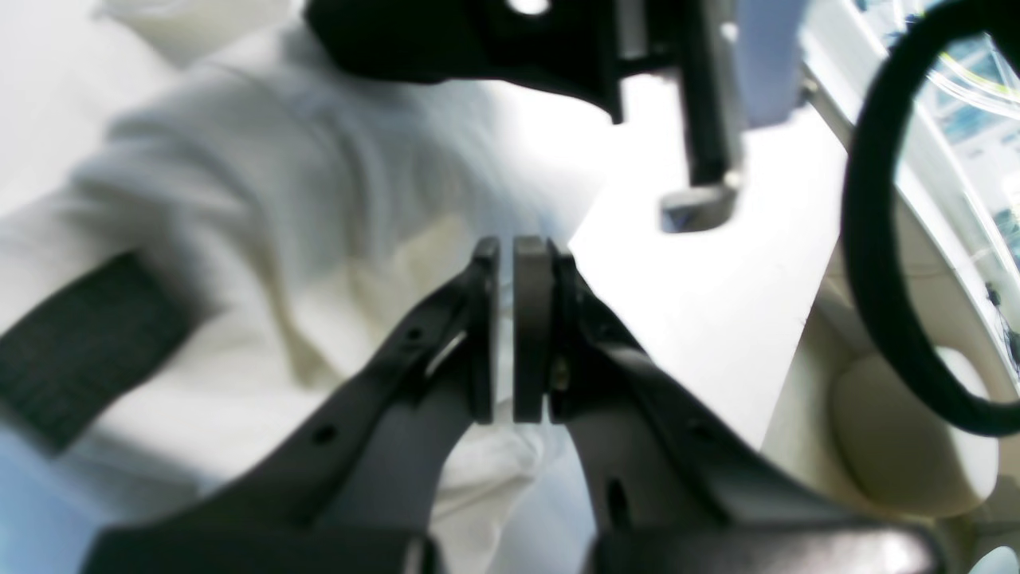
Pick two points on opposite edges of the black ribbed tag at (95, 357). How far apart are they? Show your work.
Actual span ≈ 3.6 cm
Edges: (46, 300), (124, 391)
Span in pixels = sqrt((124 - 46)^2 + (391 - 300)^2) = 120 px
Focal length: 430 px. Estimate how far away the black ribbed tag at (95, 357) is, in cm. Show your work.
Depth = focal length * actual span / span in pixels = 430 * 3.6 / 120 = 12.9 cm
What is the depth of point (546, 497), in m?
0.18
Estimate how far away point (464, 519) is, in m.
0.17
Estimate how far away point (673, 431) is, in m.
0.06
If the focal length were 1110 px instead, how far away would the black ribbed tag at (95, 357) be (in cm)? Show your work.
Depth = focal length * actual span / span in pixels = 1110 * 3.6 / 120 = 33.3 cm
